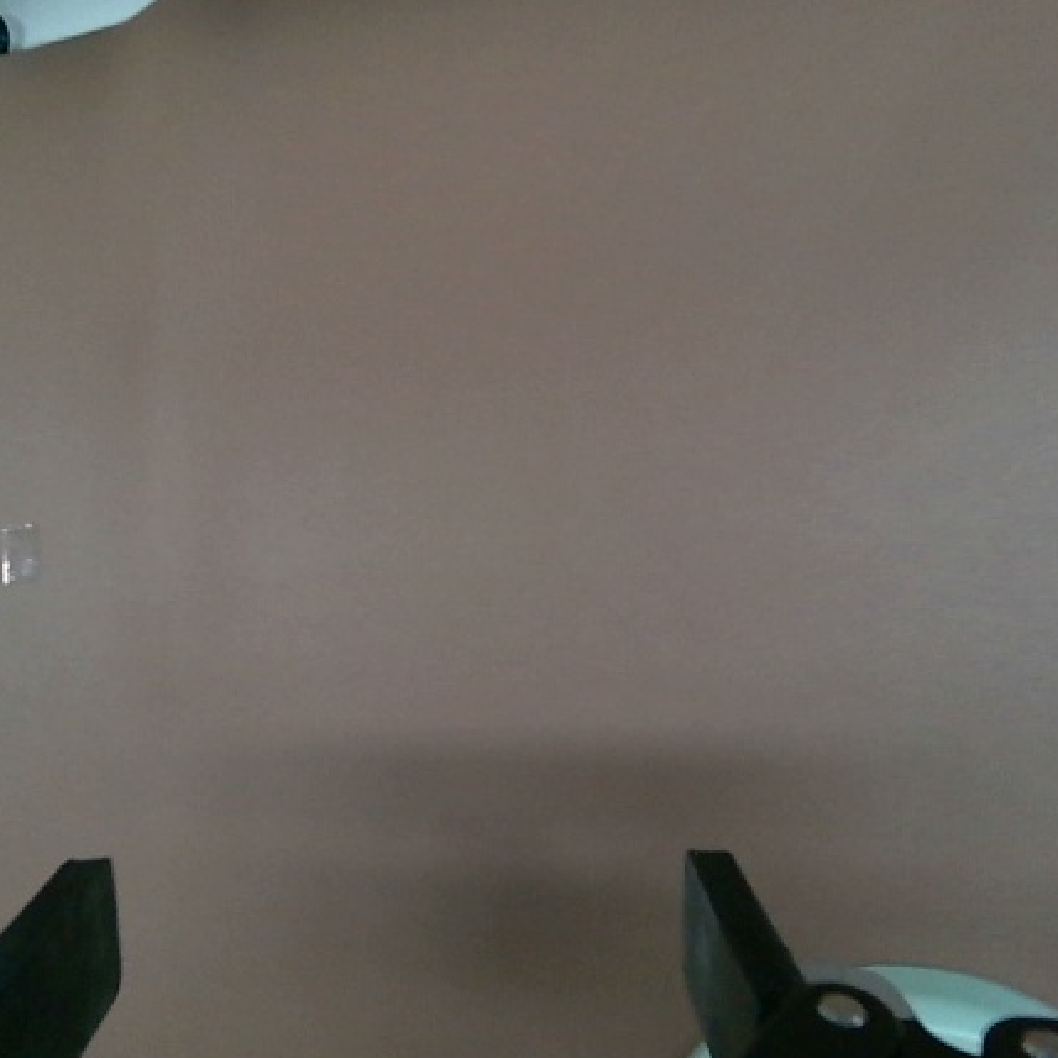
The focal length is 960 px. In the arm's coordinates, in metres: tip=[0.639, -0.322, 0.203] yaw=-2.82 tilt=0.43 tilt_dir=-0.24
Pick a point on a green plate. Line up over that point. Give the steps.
Green plate: at (940, 1004)
Where the gripper would land: (642, 741)
Error right in the picture ~ 0.095 m
Error up in the picture ~ -0.080 m
Picture right, in the arm's axes = (cos(yaw), sin(yaw)) = (cos(-2.82), sin(-2.82)) = (-0.949, -0.316)
Picture up, in the arm's axes = (-sin(yaw), cos(yaw)) = (0.316, -0.949)
Move = error right * picture right + error up * picture up = 0.095 * (-0.949, -0.316) + (-0.080) * (0.316, -0.949) = (-0.115, 0.046) m
New position = tip + move = (0.639, -0.322) + (-0.115, 0.046) = (0.524, -0.276) m
Distance to move = sqrt((-0.115)**2 + 0.046**2) = 0.124 m
Already lined up (within 0.02 m)? 0.124 >= 0.02, so no
